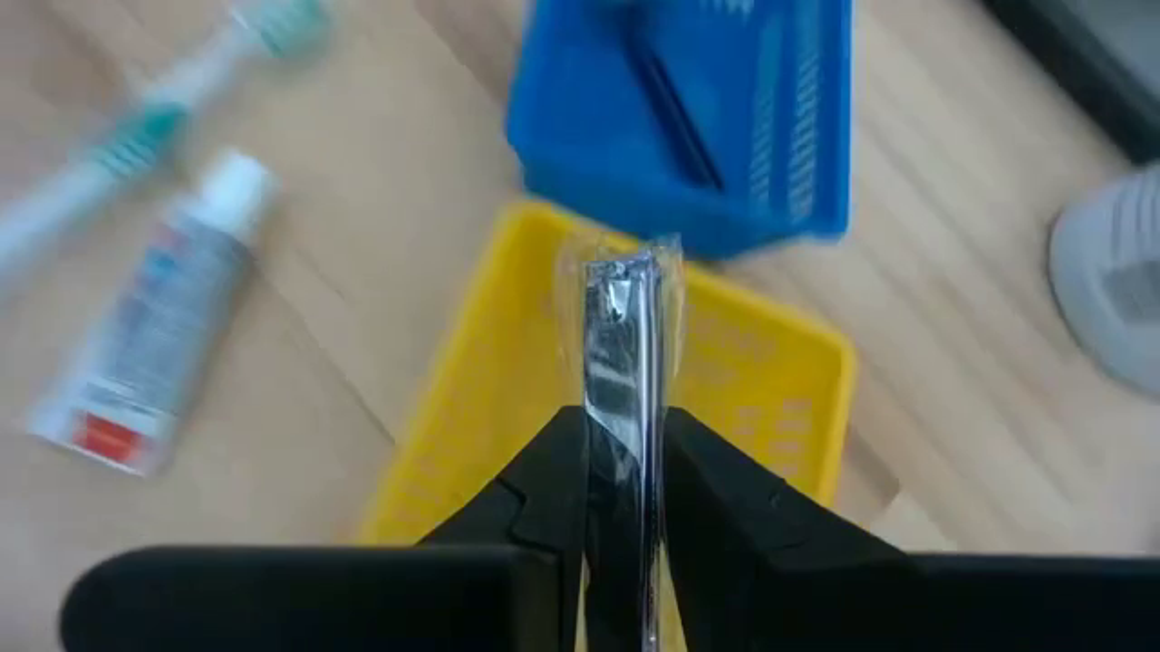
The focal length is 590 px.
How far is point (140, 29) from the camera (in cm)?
21.5
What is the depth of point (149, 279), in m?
0.18
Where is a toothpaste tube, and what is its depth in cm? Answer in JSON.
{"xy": [115, 406], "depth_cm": 17.1}
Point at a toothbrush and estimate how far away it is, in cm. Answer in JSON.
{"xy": [111, 171], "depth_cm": 19.6}
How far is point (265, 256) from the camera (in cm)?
20.2
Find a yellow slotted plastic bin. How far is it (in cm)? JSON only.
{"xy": [763, 386], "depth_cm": 20.1}
